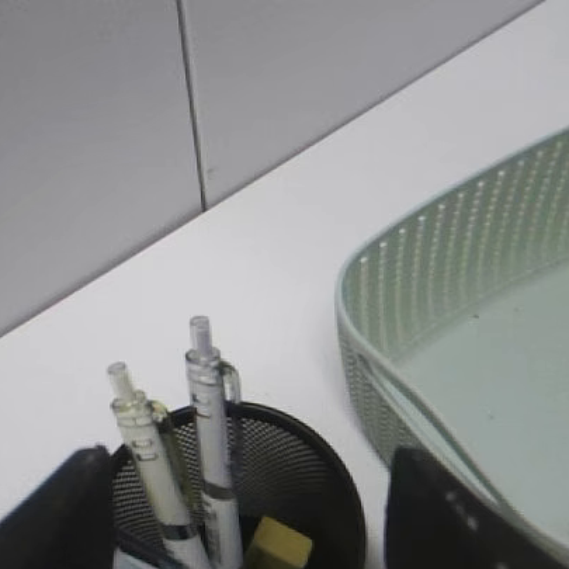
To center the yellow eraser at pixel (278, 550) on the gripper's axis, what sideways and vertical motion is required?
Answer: Right 1.2 cm, down 7.5 cm
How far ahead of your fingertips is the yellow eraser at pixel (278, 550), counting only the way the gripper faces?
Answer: About 8.1 cm
